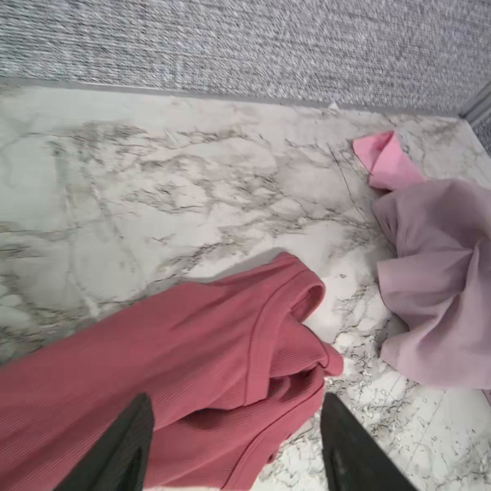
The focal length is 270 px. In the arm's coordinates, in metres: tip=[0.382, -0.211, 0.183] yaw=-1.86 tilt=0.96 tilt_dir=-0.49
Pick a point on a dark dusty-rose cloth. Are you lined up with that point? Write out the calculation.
Dark dusty-rose cloth: at (480, 268)
Spot straight below the gripper: (183, 404)
Offset right in the picture ≈ 0.314 m
Offset up in the picture ≈ 0.122 m
Picture right, in the arm's axes = (cos(yaw), sin(yaw)) = (cos(-1.86), sin(-1.86)) = (-0.285, -0.958)
Picture up, in the arm's axes = (-sin(yaw), cos(yaw)) = (0.958, -0.285)
Move = offset right × picture right + offset up × picture up = 0.314 × (-0.285, -0.958) + 0.122 × (0.958, -0.285) = (0.027, -0.336) m
Goal = tip + move = (0.382, -0.211) + (0.027, -0.336) = (0.409, -0.547) m
Distance to move = √(0.027² + (-0.336)²) = 0.337 m
Lined up (within 0.02 m)? 0.337 ≥ 0.02, so no
